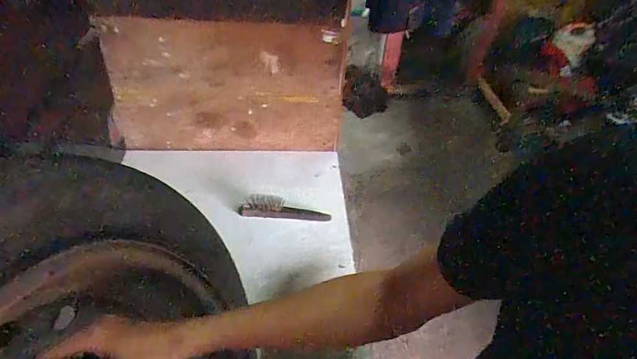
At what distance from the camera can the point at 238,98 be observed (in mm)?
1005

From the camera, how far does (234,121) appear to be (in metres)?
1.077

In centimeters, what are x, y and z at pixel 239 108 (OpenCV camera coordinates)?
(-20.2, -18.2, 103.3)

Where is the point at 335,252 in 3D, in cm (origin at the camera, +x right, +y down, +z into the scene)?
(3.8, 16.0, 88.5)

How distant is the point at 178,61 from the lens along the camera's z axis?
89.8cm

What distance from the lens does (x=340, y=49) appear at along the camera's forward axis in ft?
3.025

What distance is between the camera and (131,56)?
86.7cm

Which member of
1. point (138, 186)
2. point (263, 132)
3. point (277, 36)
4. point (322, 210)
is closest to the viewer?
point (138, 186)

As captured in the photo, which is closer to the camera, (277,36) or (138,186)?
(138,186)

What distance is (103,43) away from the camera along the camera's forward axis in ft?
2.762

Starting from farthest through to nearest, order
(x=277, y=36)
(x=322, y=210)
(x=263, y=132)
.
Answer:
1. (x=263, y=132)
2. (x=322, y=210)
3. (x=277, y=36)

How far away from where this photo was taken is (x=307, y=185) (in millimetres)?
993

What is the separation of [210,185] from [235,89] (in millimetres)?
243

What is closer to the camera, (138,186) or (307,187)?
(138,186)

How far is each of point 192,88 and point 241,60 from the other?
15.8 centimetres

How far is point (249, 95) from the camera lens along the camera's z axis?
1000 millimetres

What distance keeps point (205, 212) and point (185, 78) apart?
1.062ft

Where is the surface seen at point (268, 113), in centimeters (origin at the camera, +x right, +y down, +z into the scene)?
(-12.7, -16.6, 101.7)

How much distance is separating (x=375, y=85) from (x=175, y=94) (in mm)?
540

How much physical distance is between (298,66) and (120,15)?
14.80 inches

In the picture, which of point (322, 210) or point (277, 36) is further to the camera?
point (322, 210)

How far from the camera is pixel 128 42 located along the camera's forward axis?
0.840 meters

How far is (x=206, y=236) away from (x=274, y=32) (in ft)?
1.533
